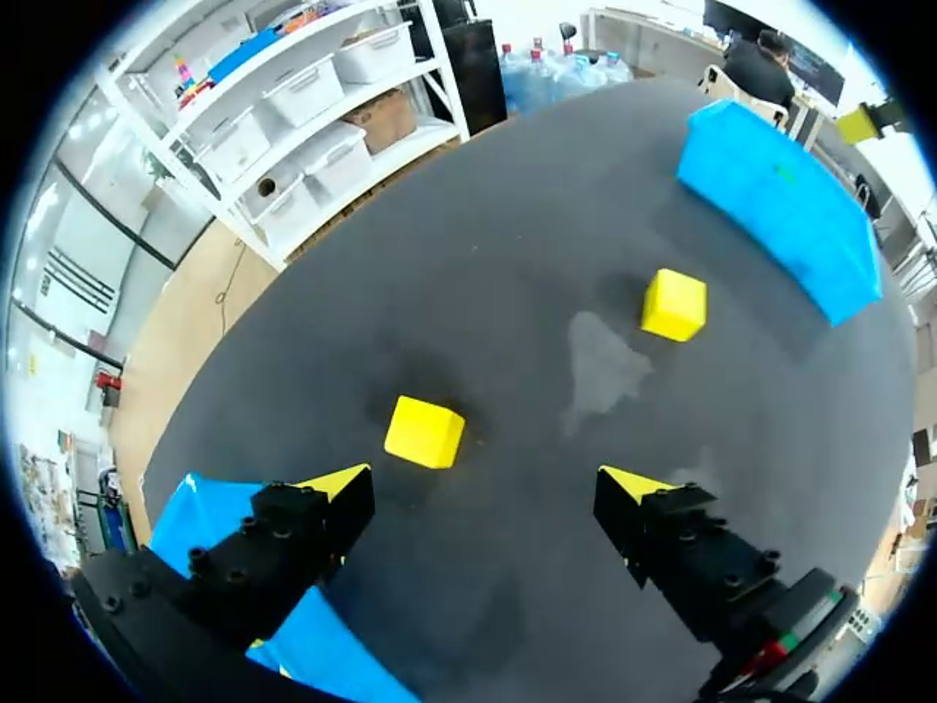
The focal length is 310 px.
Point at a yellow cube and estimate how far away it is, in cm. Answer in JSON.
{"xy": [425, 432], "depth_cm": 14.8}
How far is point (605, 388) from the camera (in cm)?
17.0
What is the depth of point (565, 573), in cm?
13.8
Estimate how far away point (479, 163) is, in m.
0.254
